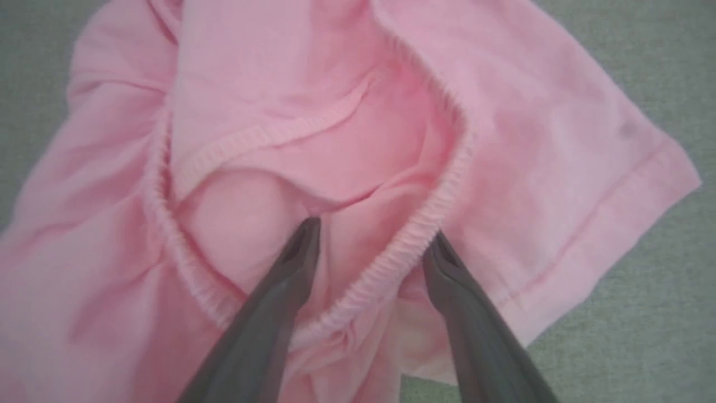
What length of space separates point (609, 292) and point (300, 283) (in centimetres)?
12.6

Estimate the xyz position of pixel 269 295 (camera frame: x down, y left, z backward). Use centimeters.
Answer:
(2.6, 2.3, -7.4)

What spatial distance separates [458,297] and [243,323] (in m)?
0.06

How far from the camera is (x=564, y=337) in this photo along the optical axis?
111 millimetres

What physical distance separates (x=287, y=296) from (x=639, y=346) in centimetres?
14.3

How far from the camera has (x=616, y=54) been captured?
11.1 cm

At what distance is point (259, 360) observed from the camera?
6.4cm

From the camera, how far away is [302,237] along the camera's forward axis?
0.312 feet

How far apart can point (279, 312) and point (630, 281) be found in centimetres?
13.8

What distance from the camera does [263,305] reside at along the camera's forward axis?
71mm

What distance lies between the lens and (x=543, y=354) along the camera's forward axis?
0.11 metres

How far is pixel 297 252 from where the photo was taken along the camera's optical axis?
92mm

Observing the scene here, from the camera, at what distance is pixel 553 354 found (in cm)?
11.1

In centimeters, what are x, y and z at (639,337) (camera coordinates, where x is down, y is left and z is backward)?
(5.7, -11.7, -10.7)

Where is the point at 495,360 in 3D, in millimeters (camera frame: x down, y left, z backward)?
(35, -31, -60)

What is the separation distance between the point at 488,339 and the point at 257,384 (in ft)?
0.18

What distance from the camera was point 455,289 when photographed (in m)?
0.08
